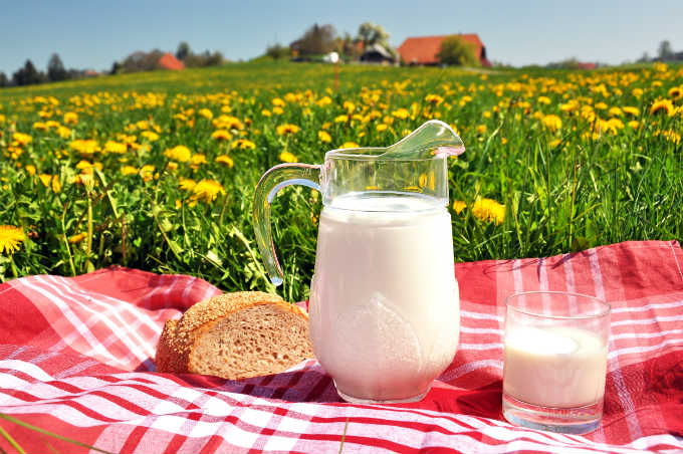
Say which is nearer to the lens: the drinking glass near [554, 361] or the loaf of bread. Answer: The drinking glass.
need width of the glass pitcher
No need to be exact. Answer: 0.14 meters.
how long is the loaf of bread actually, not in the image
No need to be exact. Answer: 0.14 meters.
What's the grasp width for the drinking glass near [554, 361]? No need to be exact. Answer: 0.08 meters.
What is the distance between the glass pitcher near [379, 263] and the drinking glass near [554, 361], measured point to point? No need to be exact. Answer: 0.15 meters.
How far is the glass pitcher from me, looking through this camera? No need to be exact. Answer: 0.69 meters.
